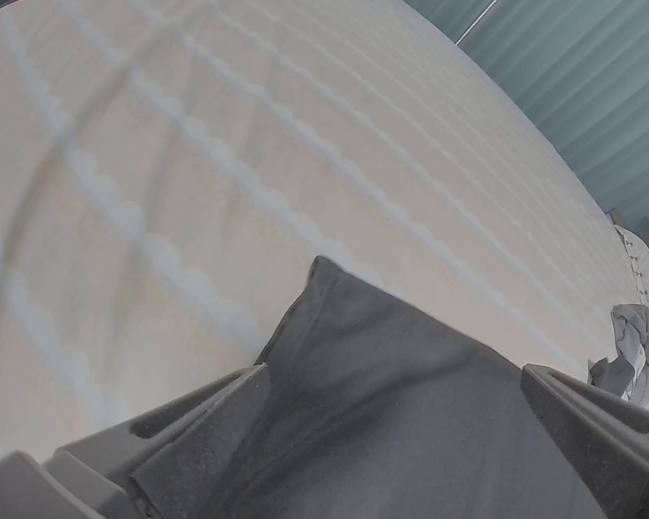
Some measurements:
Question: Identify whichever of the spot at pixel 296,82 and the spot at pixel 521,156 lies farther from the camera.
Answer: the spot at pixel 521,156

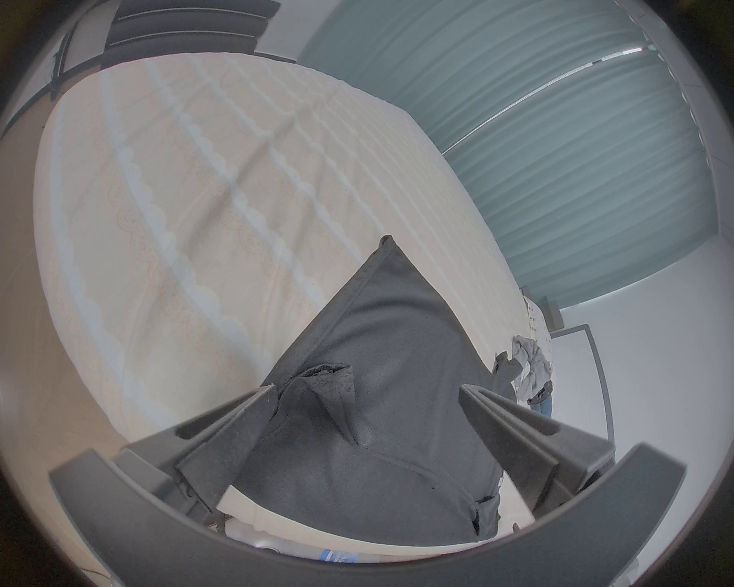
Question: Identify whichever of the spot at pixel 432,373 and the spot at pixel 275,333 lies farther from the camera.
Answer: the spot at pixel 432,373

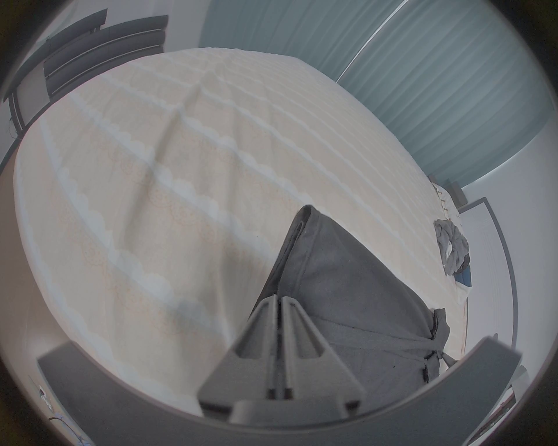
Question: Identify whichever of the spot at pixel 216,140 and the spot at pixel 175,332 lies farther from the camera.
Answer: the spot at pixel 216,140

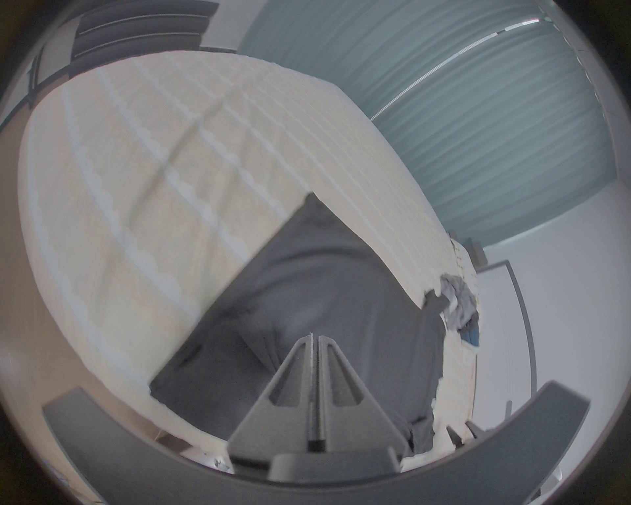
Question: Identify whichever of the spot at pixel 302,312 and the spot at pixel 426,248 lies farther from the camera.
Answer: the spot at pixel 426,248

